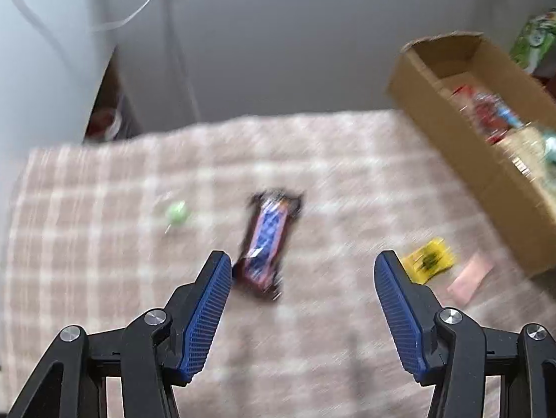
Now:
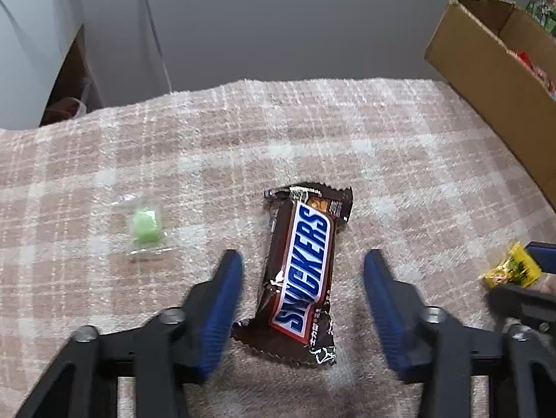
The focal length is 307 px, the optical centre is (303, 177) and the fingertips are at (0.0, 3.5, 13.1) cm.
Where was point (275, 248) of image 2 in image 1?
[250, 231]
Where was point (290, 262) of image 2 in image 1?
[256, 236]
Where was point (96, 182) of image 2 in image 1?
[144, 185]
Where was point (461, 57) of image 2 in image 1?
[411, 94]
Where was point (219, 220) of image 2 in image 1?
[221, 211]
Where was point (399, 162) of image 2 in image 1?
[345, 177]
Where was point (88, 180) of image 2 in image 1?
[138, 184]
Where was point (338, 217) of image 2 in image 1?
[293, 213]
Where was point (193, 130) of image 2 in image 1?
[209, 152]
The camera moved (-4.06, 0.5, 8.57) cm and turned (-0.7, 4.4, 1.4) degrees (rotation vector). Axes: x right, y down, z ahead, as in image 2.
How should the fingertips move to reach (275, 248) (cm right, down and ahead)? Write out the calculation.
Same point in image 1: (250, 231)
Lens distortion: small
With the camera's turn undone = (250, 231) rotated by (0.7, -4.4, -1.4) degrees = (227, 230)
Parallax in x = 227 - 275 = -48 px
Pixels from centre = 227 - 303 = -76 px
Depth = (focal length * move right - pixels from centre * move ahead) / parallax = (307 * (-4.06) - (-76) * 8.57) / (-48) = (-1246.42 - (-651.32)) / (-48) = -595.1 / (-48) = 12.4 cm
Right of the camera = (x - centre x) * depth / focal length = (275 - 303) * 12.4 / 307 = -1.1 cm
Down from the camera = (y - centre y) * depth / focal length = (248 - 177) * 12.4 / 307 = 2.9 cm
Offset = (right, down, depth) - fingertips = (-1.1, 2.9, 12.4) - (0.0, 3.5, 13.1) = (-1.1, -0.6, -0.7) cm
If I closed now, would that point be between the fingertips? yes
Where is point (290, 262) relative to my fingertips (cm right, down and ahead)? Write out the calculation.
Same point in image 1: (256, 236)
Lens distortion: small
With the camera's turn undone = (256, 236) rotated by (0.7, -4.4, -1.4) degrees = (233, 234)
Parallax in x = 233 - 290 = -57 px
Pixels from centre = 233 - 303 = -70 px
Depth = (focal length * move right - pixels from centre * move ahead) / parallax = (307 * (-4.06) - (-70) * 8.57) / (-57) = (-1246.42 - (-599.9)) / (-57) = -646.52 / (-57) = 11.3 cm
Right of the camera = (x - centre x) * depth / focal length = (290 - 303) * 11.3 / 307 = -0.5 cm
Down from the camera = (y - centre y) * depth / focal length = (262 - 177) * 11.3 / 307 = 3.1 cm
Offset = (right, down, depth) - fingertips = (-0.5, 3.1, 11.3) - (0.0, 3.5, 13.1) = (-0.5, -0.4, -1.8) cm
If I closed now, would that point be between the fingertips? yes
